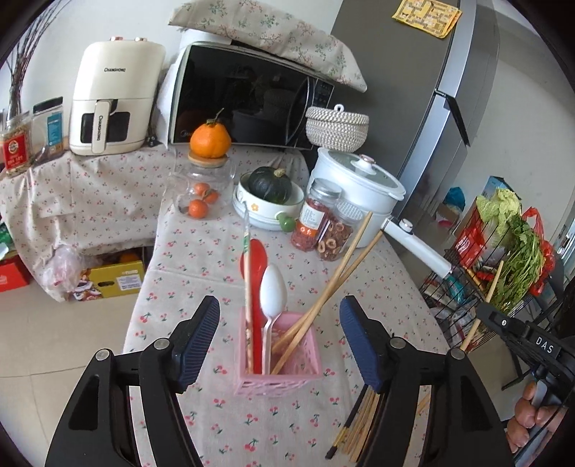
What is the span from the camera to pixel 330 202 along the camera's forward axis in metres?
0.41

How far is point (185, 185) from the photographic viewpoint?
39.9 cm

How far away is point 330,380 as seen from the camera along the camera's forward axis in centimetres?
26.4

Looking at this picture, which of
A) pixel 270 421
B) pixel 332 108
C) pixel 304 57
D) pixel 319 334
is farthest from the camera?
pixel 332 108

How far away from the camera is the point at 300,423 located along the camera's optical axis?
0.676ft

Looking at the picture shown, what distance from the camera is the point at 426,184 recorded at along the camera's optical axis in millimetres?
692

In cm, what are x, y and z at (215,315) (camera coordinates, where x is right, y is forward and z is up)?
(-3.3, 10.3, -3.7)

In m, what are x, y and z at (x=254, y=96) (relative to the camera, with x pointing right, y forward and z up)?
(-0.068, 0.472, 0.372)

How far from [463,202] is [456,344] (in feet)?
7.98

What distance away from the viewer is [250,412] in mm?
205

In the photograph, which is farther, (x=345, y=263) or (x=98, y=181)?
(x=98, y=181)

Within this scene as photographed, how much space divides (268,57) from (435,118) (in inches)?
20.85

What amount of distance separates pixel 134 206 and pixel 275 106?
0.47 m

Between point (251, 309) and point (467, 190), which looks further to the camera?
point (467, 190)

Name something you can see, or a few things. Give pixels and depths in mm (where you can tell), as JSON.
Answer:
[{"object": "air fryer", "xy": [111, 101]}, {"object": "green squash", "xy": [267, 184], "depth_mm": 454}, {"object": "wrapped chopstick", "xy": [247, 273], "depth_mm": 195}, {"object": "white pot", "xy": [359, 183], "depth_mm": 412}, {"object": "microwave", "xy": [248, 97], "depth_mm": 465}, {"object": "white spoon", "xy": [274, 293], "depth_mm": 196}]

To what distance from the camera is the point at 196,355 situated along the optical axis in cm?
7.7

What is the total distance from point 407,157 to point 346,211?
1.366ft

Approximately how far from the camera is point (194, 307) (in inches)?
11.69
